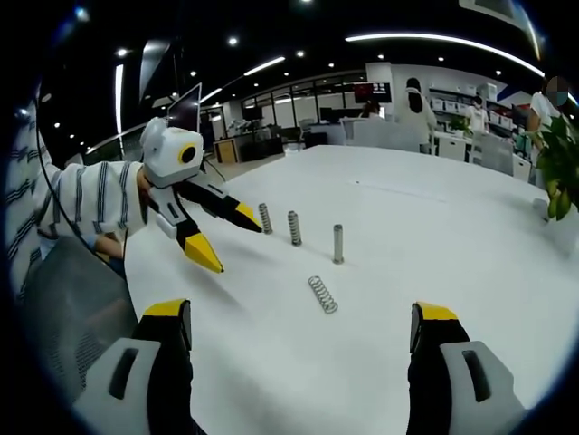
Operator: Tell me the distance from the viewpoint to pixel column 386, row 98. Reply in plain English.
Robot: Around 2.56 m.
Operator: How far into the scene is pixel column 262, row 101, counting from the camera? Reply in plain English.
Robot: 5.27 m, roughly.
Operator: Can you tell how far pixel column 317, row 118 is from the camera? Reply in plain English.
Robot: 5.13 m.
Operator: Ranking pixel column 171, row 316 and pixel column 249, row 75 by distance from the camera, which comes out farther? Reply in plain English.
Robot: Pixel column 249, row 75, I'd say.
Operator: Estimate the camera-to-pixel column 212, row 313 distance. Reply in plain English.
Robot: Looks like 0.21 m.
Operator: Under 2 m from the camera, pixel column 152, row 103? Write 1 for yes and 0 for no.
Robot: 0
